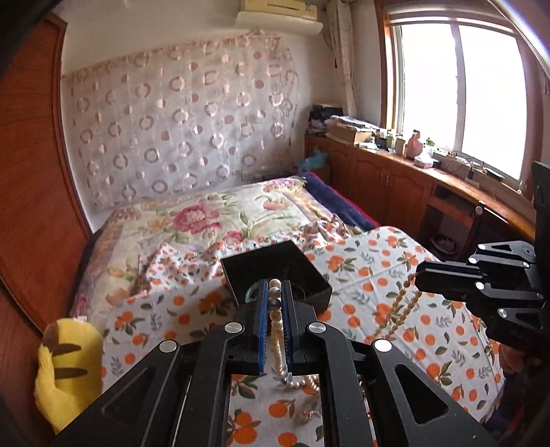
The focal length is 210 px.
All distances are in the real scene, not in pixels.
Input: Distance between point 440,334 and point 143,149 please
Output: 2.19 m
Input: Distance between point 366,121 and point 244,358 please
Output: 2.30 m
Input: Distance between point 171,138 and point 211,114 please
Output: 0.43 m
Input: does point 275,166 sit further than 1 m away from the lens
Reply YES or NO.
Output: YES
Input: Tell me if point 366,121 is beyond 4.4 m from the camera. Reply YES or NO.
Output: NO
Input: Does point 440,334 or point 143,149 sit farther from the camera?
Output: Point 143,149
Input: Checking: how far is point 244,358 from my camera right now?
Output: 0.07 m
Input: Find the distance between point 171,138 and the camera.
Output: 1.63 m
